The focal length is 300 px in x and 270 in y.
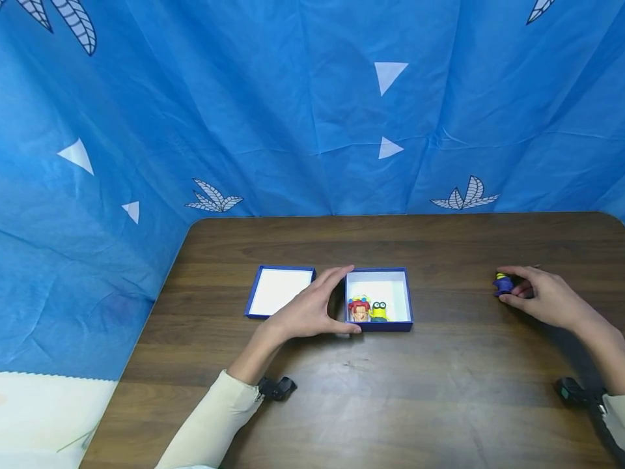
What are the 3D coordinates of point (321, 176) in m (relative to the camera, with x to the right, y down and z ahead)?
(0.019, -0.135, 0.629)

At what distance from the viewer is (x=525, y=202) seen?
0.626m

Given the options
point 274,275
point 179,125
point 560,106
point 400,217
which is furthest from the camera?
point 400,217

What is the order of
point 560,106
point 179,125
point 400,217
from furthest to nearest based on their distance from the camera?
point 400,217 → point 179,125 → point 560,106

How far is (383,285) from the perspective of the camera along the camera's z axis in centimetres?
59.8

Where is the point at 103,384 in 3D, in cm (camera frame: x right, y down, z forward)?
(-36.4, 29.2, 55.0)

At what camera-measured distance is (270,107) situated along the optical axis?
0.484 m

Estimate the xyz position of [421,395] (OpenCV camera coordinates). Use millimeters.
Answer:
(178, 289, 474)

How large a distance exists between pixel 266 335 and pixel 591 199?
0.731 m

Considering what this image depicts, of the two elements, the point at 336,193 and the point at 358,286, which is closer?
the point at 358,286

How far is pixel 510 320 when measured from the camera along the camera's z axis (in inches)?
20.50

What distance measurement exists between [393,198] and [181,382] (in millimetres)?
588

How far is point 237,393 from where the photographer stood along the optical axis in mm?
433

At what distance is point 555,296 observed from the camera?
435 mm

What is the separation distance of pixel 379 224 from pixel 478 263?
231 millimetres

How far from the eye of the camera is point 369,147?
1.839ft

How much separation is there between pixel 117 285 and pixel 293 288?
32.9cm

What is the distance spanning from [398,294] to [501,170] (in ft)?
1.105

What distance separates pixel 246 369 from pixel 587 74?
2.263 feet

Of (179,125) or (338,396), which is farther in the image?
(179,125)

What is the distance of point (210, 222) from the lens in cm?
80.4

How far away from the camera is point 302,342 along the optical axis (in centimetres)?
56.2

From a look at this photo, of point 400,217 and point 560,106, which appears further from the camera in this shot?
point 400,217
